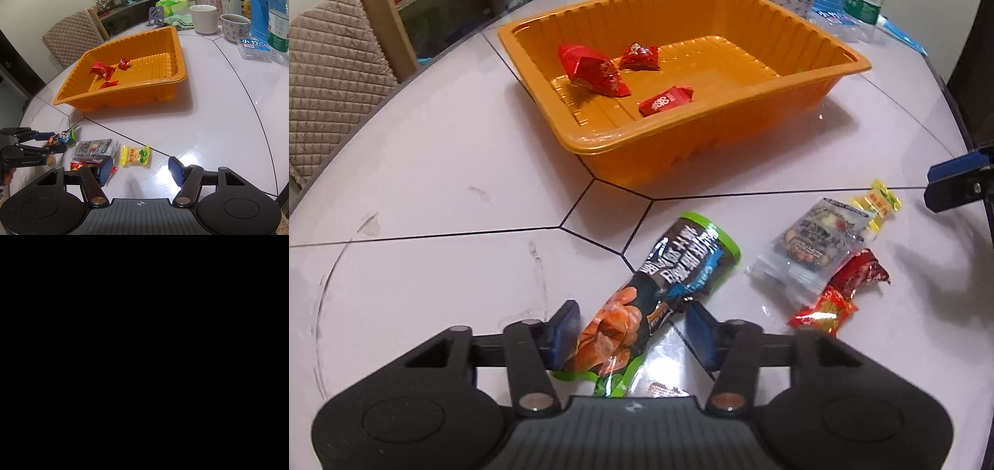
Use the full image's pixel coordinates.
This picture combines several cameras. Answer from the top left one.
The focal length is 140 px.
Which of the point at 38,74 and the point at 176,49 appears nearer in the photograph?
the point at 176,49

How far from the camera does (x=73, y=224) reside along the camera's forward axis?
0.037 meters

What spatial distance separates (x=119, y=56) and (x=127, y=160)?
294 millimetres

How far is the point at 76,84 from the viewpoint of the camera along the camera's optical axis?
33.1cm

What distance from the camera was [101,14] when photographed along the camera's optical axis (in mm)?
864

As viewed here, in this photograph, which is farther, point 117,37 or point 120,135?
point 117,37

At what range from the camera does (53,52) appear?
2.964 feet

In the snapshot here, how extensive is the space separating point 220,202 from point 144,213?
0.035 meters

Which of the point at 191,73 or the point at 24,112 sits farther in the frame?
the point at 24,112

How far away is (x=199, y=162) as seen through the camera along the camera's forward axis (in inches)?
7.22

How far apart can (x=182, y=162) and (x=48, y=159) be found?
0.909 feet

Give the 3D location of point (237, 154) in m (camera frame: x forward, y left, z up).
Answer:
(0.169, -0.133, -0.051)

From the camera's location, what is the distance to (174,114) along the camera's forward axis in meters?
0.240

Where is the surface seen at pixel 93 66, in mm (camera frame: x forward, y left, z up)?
(348, 135, 137)

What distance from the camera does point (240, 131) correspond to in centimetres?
18.4

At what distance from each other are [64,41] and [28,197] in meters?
1.221

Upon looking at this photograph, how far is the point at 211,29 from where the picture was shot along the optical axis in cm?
33.7
